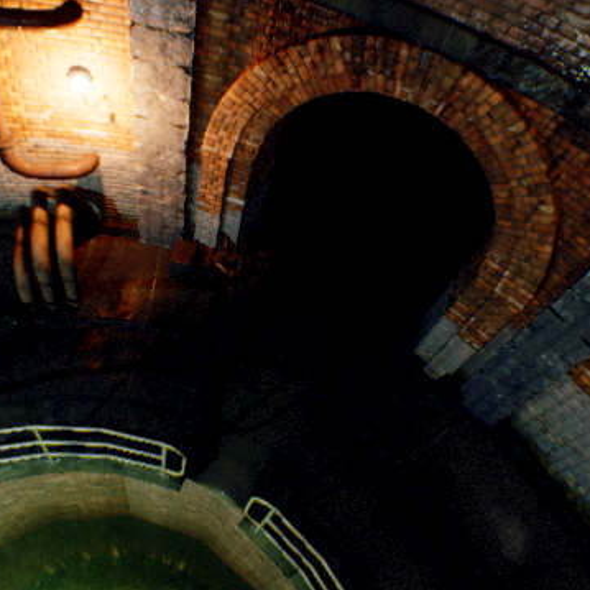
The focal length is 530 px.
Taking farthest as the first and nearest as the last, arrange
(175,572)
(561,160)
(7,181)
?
(175,572) → (7,181) → (561,160)

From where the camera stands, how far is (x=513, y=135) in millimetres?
5217

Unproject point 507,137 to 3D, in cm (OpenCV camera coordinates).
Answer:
(206, -154, 527)

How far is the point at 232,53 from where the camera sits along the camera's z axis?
19.0 ft

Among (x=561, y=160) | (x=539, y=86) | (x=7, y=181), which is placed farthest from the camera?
(x=7, y=181)

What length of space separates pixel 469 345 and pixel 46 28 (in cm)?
624

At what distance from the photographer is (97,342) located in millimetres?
7653

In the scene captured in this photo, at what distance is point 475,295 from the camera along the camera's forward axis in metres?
6.92

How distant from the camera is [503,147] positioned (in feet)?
17.6

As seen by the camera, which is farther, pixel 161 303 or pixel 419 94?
pixel 161 303

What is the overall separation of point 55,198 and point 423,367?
608 centimetres

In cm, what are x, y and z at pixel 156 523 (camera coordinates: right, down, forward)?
(-297, 489, 1104)

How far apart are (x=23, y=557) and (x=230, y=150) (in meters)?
10.8

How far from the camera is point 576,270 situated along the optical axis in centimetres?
576

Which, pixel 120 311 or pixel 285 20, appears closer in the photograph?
pixel 285 20

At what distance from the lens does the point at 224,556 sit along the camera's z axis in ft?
34.9

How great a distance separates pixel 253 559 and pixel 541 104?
825cm

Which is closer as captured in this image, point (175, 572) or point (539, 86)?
point (539, 86)

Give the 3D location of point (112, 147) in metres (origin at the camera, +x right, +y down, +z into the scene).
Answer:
(-2.44, -1.96, 6.92)

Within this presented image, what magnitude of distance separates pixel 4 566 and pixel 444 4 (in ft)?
44.3

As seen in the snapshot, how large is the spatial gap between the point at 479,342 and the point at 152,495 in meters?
6.15

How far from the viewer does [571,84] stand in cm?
470

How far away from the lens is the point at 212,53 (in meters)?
5.81
